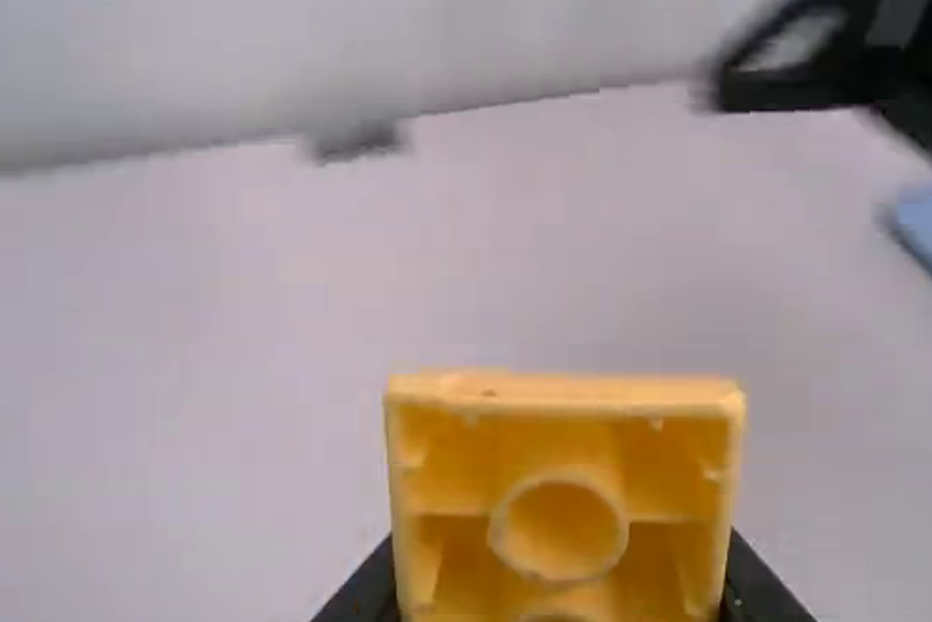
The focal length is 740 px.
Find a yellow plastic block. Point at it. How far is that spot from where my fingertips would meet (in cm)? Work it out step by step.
Where the fingertips would meet: pixel (559, 557), depth: about 9.5 cm
Yellow plastic block: pixel (562, 604), depth: about 7.5 cm
Forward = object depth - fingertip depth = 7.5 - 9.5 = -2.0 cm
Right of the fingertips: about 0.0 cm
Down from the fingertips: about -0.2 cm
Total distance = sqrt(forward^2 + right^2 + down^2) = sqrt((-2.0)^2 + 0.0^2 + (-0.2)^2) = 2.0 cm
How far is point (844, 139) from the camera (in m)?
0.670
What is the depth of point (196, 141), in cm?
45.0
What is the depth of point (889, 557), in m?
0.384
